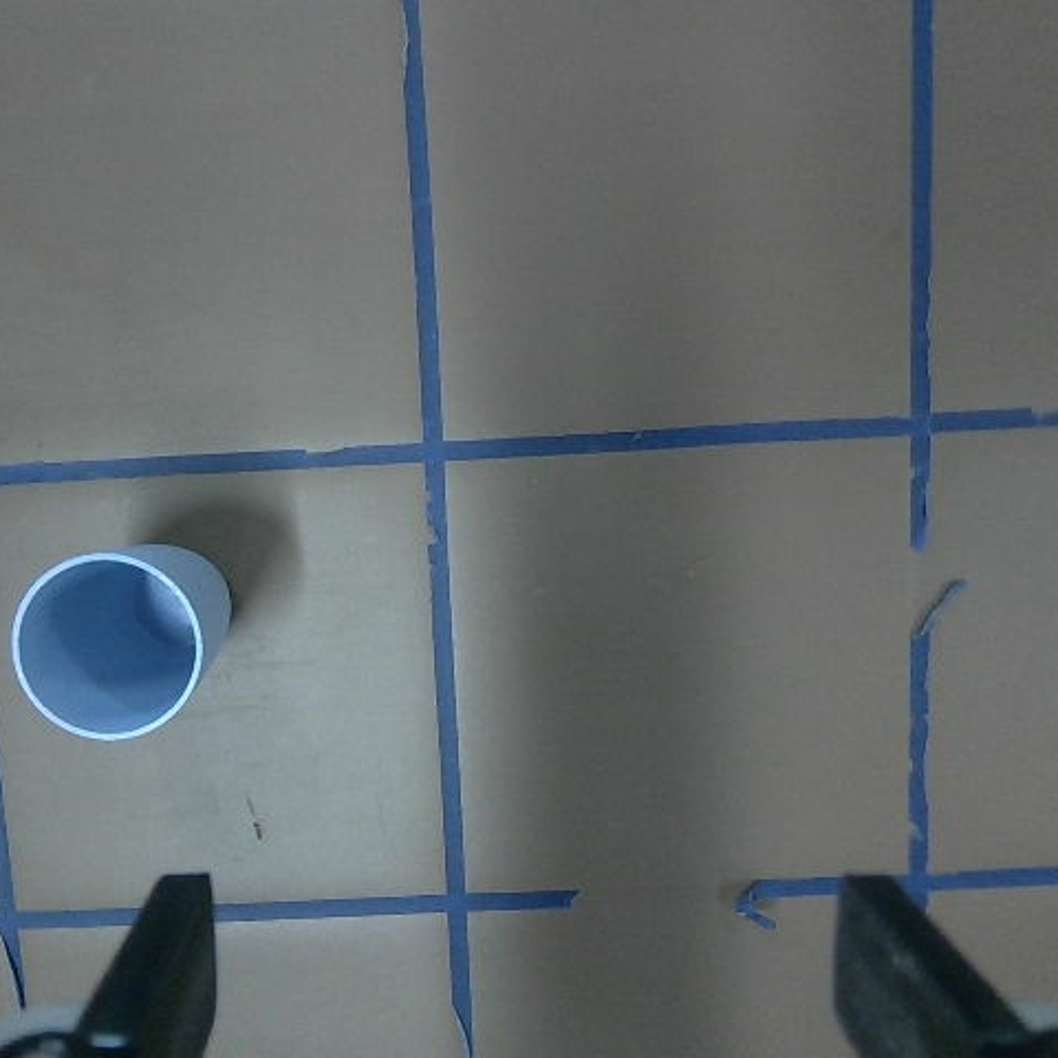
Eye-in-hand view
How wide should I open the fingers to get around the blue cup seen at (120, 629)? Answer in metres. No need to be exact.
0.09 m.
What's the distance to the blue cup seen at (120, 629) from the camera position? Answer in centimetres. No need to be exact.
48 cm.
